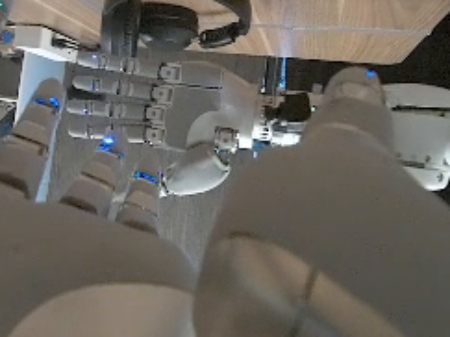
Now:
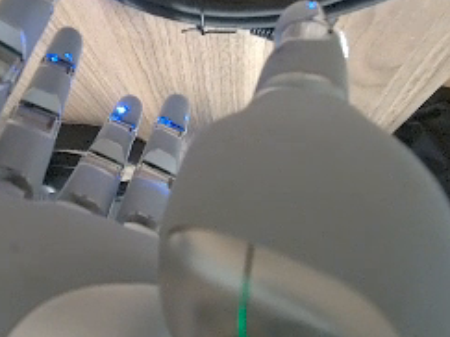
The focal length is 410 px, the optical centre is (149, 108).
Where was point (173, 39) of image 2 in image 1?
out of view
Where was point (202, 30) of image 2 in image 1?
out of view
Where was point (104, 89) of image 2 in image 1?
out of view
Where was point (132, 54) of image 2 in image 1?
out of view
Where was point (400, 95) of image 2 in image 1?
out of view
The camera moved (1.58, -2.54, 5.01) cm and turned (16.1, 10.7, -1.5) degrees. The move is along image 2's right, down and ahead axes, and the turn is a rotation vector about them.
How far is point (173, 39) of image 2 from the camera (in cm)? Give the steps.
Same point in image 1: out of view, so can't triangulate
Depth by eye ≈ 23.8 cm
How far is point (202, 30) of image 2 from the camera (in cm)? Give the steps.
Same point in image 1: out of view, so can't triangulate
Depth by eye ≈ 20.5 cm
